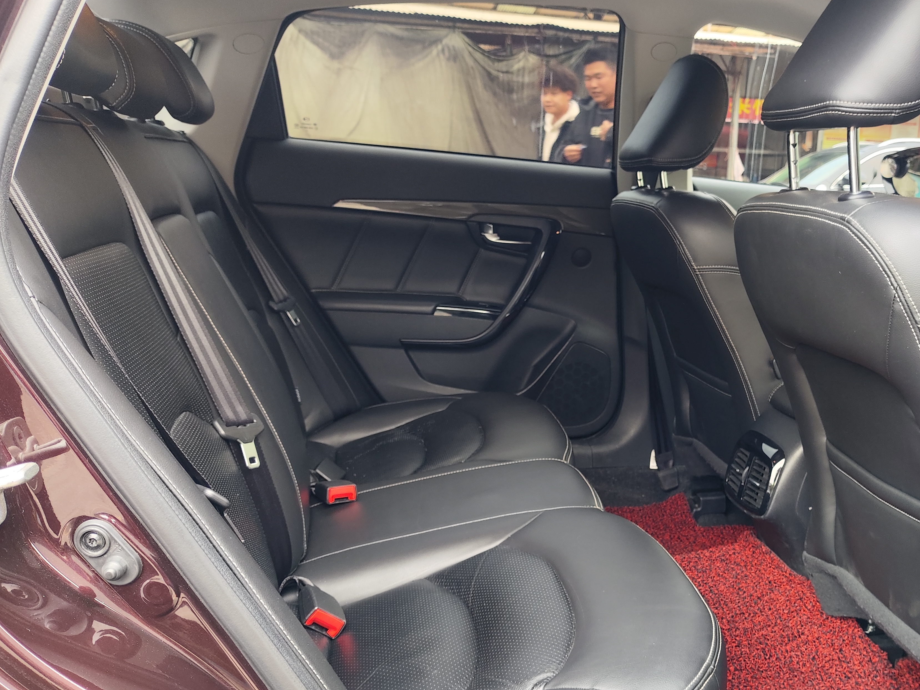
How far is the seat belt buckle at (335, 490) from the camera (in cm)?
149.0
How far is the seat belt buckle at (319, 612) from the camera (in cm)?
114.0
